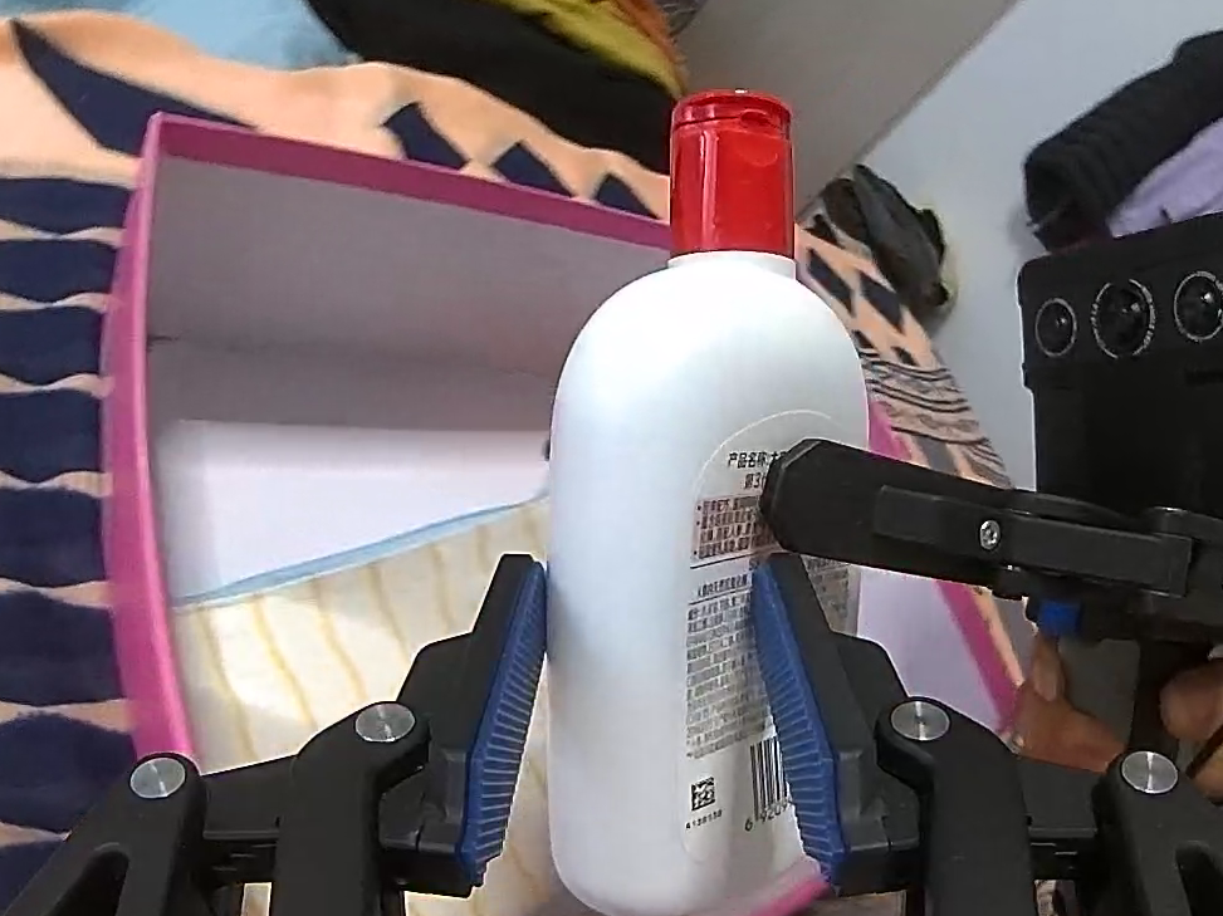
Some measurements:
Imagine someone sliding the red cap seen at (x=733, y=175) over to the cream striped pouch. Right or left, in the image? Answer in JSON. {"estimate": "left"}
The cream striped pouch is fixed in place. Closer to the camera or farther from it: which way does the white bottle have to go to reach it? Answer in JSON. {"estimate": "farther"}
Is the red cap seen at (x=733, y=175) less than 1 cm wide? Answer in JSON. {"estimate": false}
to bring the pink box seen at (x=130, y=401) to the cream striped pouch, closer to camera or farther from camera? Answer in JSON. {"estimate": "farther"}
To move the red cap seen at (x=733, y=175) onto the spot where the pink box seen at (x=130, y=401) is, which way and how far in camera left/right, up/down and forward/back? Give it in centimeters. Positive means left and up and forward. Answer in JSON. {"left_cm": 12.5, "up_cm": -3.9, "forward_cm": 1.0}
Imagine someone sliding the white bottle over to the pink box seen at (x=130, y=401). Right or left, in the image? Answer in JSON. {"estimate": "left"}
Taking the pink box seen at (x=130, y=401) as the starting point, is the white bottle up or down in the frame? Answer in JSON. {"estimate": "down"}
